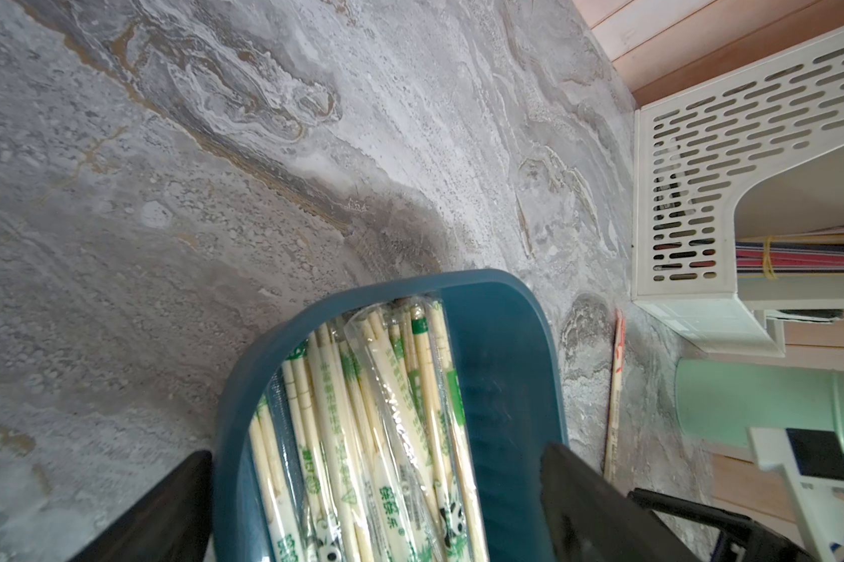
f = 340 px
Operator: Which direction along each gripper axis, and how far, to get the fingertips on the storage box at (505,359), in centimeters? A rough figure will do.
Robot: Move the gripper 7 centimeters to the right, 4 centimeters down and 9 centimeters forward.
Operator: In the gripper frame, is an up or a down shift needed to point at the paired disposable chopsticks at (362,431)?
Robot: Go down.
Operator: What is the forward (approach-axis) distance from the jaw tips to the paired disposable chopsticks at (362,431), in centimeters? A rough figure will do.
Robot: Still 4 centimeters.
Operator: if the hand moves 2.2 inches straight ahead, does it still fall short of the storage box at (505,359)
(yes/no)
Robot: Yes.
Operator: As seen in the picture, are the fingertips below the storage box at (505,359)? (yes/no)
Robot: Yes.
